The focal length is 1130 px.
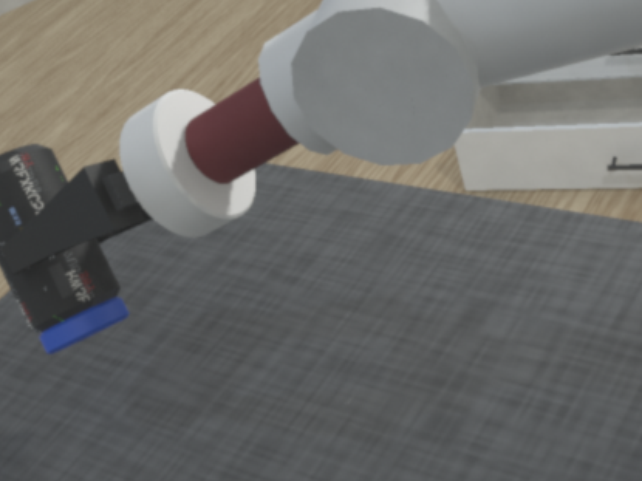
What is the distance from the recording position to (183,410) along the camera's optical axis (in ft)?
2.493

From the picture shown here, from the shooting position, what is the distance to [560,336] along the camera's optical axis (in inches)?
28.20

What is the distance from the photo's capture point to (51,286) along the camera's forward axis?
721mm

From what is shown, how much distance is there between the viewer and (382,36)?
0.538 meters

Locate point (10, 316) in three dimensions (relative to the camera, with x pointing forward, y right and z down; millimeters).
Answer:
(898, -245, 60)

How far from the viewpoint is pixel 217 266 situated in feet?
2.867

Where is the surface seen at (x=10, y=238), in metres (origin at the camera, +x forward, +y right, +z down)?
(0.723, -0.197, -0.001)

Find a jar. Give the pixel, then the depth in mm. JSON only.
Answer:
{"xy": [58, 282], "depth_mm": 721}

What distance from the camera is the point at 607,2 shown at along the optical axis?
19.80 inches

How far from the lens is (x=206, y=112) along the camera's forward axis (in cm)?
65.3

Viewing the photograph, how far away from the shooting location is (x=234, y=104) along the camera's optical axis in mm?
635
